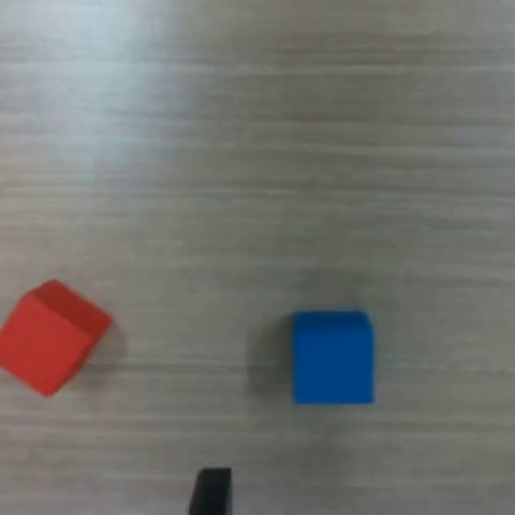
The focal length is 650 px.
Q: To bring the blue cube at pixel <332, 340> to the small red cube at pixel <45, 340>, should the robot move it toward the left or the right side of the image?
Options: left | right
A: left
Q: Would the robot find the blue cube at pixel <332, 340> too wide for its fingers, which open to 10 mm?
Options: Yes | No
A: Yes
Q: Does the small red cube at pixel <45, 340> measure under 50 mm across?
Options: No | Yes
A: Yes
